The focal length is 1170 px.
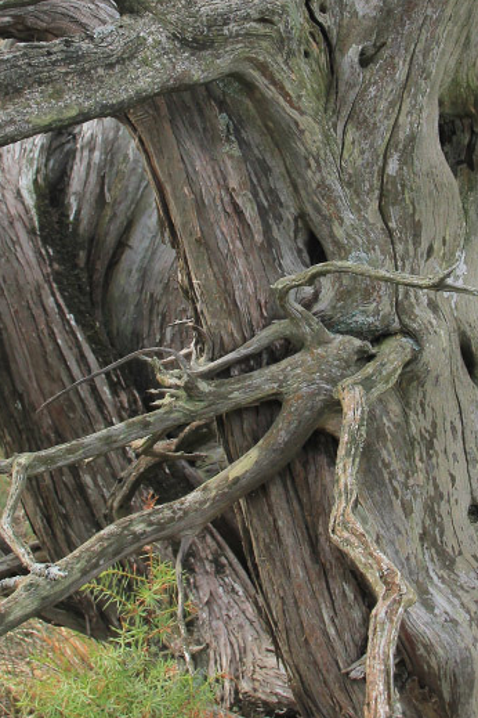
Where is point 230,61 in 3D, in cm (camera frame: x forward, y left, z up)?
(233, 2, 60)

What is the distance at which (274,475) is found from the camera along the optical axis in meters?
2.56

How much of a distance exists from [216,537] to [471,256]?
130 centimetres

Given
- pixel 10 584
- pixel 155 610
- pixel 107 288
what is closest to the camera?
pixel 10 584

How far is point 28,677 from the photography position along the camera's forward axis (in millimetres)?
4828

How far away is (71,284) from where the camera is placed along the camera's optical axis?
3586 mm

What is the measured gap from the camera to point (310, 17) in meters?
2.58

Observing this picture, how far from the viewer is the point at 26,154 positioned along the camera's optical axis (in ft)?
12.0

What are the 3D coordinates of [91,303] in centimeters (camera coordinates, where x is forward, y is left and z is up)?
(363, 45, 17)

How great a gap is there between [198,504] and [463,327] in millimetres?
799

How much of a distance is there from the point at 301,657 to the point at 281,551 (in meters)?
0.25

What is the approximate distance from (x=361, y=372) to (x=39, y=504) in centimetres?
166

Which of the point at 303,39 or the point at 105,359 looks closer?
the point at 303,39

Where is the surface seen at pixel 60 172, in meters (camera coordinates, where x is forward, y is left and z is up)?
(3.73, 0.57, 0.60)

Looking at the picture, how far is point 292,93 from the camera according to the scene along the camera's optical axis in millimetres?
2452

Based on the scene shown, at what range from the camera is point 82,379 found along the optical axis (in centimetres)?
332

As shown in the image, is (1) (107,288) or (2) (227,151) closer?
(2) (227,151)

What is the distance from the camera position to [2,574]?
11.4ft

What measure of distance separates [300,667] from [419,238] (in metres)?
1.00

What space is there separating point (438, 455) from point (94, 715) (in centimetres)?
94

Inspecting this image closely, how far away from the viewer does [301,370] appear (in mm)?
2383

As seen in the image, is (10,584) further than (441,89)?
No

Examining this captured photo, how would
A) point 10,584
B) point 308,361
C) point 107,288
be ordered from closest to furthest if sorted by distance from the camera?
point 10,584 < point 308,361 < point 107,288
